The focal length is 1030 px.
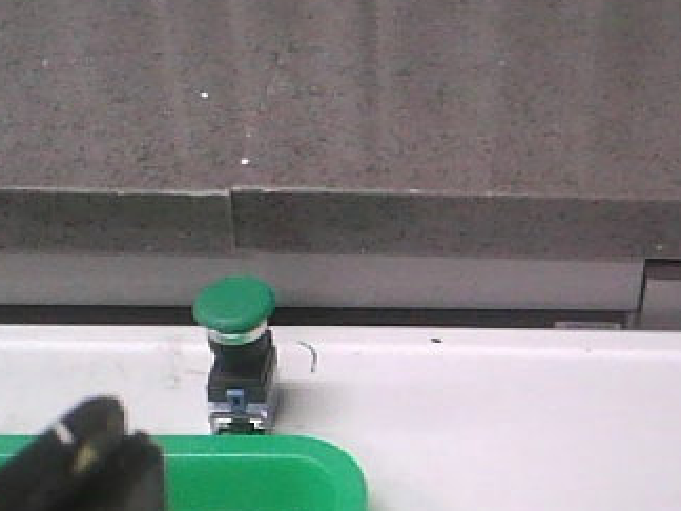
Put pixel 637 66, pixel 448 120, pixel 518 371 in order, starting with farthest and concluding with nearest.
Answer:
pixel 637 66, pixel 448 120, pixel 518 371

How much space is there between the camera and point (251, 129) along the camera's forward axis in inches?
23.87

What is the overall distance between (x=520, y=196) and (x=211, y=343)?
0.175 meters

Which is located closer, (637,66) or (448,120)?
(448,120)

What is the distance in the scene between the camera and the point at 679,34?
0.708 m

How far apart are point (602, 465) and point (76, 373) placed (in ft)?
0.929

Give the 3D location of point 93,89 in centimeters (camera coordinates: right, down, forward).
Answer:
(-15.2, -10.3, 65.4)

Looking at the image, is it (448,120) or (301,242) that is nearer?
(301,242)

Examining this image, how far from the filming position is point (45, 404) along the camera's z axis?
1.855 feet

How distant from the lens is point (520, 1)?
0.764 meters

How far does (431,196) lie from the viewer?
0.544 metres

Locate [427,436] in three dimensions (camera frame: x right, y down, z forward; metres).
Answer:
(0.045, 0.091, 0.531)

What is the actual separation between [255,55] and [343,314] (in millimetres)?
195

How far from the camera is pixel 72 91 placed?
2.139 ft

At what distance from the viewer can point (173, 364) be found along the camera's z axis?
58.8cm

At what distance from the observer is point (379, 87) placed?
649 millimetres

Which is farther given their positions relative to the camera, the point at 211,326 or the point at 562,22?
the point at 562,22

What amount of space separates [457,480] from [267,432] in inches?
3.87

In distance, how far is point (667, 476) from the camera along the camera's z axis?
1.646ft

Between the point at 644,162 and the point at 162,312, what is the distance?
28.9 cm

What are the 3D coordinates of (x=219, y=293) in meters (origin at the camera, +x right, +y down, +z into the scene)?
(-0.058, 0.018, 0.513)

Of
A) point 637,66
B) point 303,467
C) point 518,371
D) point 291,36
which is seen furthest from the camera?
point 291,36

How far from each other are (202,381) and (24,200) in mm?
134
